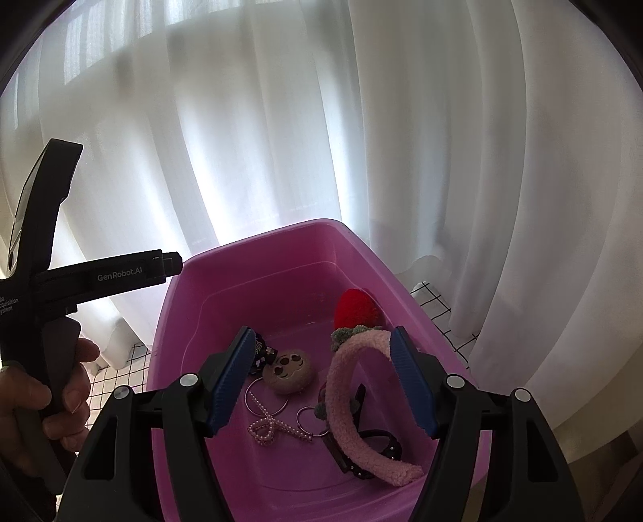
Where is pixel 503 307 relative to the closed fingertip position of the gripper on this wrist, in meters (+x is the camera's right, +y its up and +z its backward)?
(0.205, -0.004, -0.098)

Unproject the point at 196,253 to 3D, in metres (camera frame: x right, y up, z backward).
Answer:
(-0.200, 0.028, -0.355)

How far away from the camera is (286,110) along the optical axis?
10.98 inches

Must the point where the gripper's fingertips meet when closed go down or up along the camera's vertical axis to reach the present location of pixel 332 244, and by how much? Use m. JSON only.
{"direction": "up", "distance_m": 0.074}

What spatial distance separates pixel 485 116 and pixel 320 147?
0.223 metres

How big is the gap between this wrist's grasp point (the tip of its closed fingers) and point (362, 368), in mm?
232

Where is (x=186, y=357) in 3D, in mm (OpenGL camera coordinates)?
(-165, -104, -253)

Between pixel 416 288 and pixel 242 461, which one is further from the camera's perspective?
pixel 416 288

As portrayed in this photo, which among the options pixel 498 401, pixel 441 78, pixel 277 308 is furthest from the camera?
pixel 277 308

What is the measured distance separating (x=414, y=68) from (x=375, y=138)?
113 mm

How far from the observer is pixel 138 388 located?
33.6 cm

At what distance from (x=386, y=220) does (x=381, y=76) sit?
0.681 feet

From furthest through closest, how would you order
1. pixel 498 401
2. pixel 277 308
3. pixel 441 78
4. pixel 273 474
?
pixel 277 308, pixel 273 474, pixel 441 78, pixel 498 401

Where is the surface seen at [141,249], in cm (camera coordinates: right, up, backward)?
(-27.7, 3.3, -30.2)

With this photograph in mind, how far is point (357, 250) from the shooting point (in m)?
0.272

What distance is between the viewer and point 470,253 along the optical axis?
0.953ft

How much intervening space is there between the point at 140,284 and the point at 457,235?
0.402 m

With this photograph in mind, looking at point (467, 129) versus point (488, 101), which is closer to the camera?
point (488, 101)

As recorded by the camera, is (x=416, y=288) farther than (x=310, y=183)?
Yes

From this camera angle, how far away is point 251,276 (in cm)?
36.0

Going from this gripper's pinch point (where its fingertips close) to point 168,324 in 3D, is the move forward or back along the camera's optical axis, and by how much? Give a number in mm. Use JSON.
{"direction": "forward", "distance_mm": 117}

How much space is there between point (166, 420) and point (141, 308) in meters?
0.366

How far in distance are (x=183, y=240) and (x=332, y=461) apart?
389 millimetres

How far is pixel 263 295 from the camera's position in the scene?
0.384 metres

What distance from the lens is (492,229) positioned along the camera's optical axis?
0.242 m

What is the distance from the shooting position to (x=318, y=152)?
1.054 ft

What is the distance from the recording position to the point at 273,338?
16.19 inches
